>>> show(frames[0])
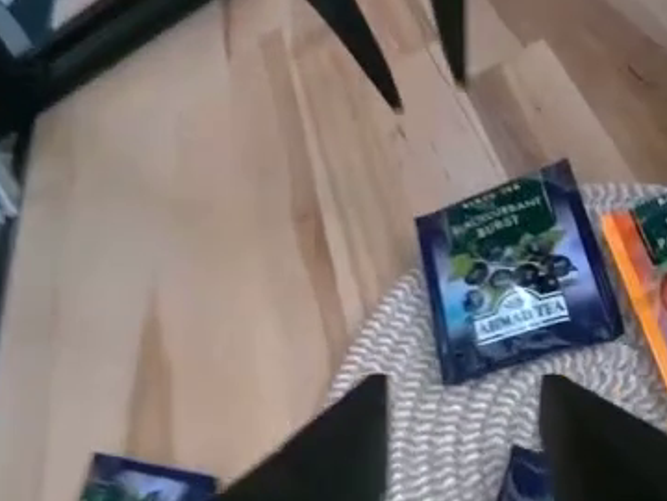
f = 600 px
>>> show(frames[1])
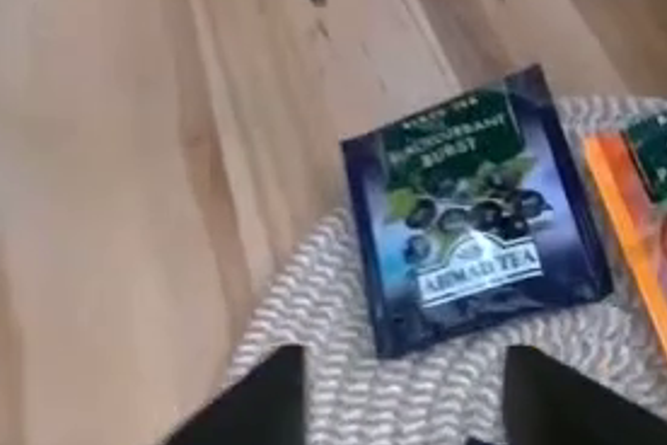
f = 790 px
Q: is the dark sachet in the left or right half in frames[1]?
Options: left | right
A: right
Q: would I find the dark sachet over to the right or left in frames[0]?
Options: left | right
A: right
